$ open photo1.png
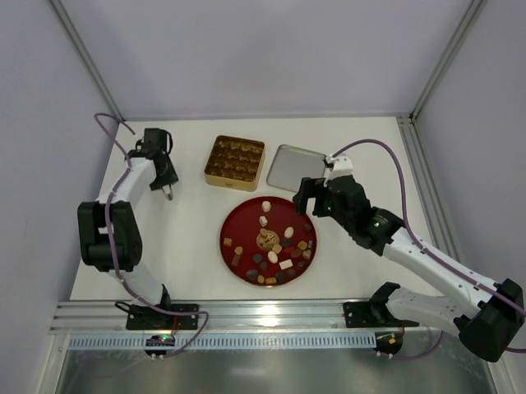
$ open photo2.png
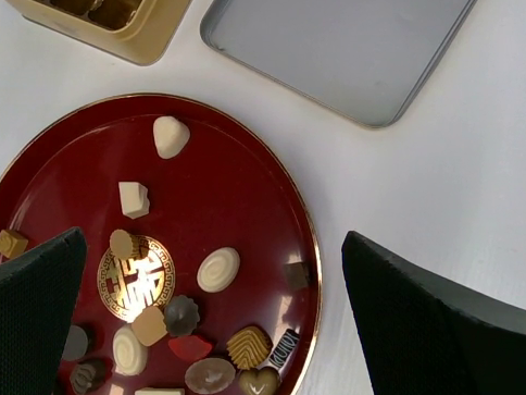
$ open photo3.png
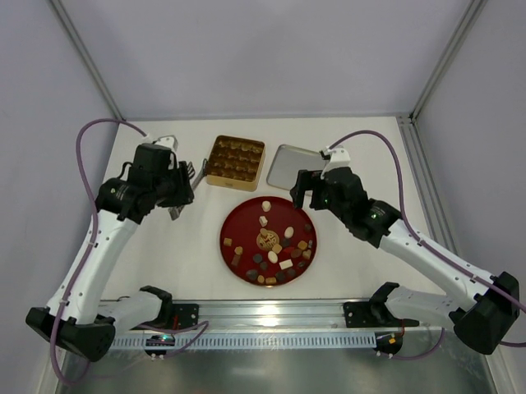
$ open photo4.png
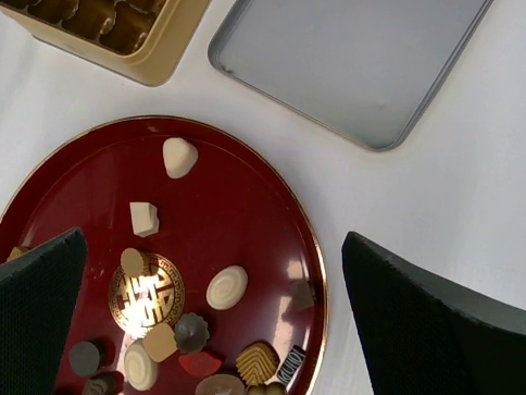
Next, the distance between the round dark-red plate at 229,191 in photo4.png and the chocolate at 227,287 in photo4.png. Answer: It's about 78 mm.
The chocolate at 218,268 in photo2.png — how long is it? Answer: 38 mm, roughly.
